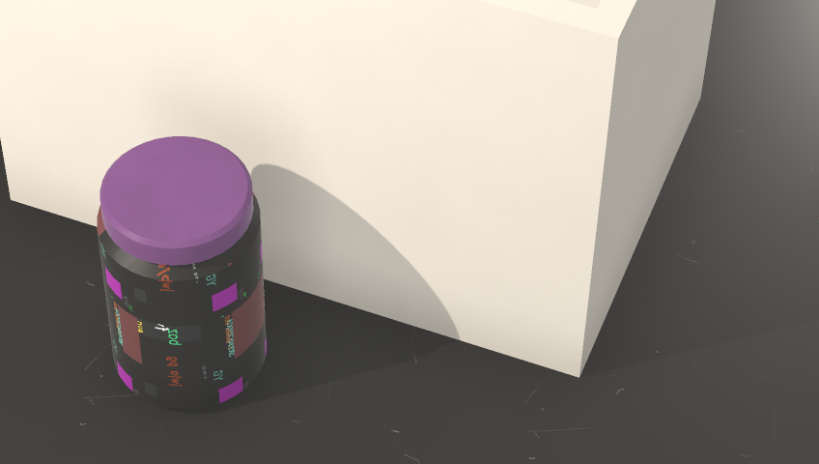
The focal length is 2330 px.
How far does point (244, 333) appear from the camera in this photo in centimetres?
105.2

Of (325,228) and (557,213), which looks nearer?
(557,213)

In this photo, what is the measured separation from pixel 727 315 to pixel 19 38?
361 mm

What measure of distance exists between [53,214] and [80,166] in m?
0.046

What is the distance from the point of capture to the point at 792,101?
1218 mm

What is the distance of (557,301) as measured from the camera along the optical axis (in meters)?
1.060

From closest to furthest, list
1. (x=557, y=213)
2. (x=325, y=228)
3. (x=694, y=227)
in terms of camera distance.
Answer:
(x=557, y=213)
(x=325, y=228)
(x=694, y=227)

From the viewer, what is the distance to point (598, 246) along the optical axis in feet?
3.396

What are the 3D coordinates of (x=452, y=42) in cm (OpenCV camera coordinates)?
(1.8, -7.9, 96.6)

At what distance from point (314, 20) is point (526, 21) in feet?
0.326

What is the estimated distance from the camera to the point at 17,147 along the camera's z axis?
113.0 centimetres

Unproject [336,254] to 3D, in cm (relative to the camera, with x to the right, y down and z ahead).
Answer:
(-3.4, 1.1, 109.7)

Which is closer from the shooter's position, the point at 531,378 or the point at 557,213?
the point at 557,213

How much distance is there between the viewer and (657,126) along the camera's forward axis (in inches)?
43.30

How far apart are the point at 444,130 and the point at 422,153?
0.021 meters

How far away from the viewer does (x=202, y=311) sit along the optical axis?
102.1cm

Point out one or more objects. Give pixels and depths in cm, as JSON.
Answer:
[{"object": "jar", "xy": [183, 272], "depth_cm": 100.3}]

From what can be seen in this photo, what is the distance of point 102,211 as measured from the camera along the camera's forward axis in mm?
1005
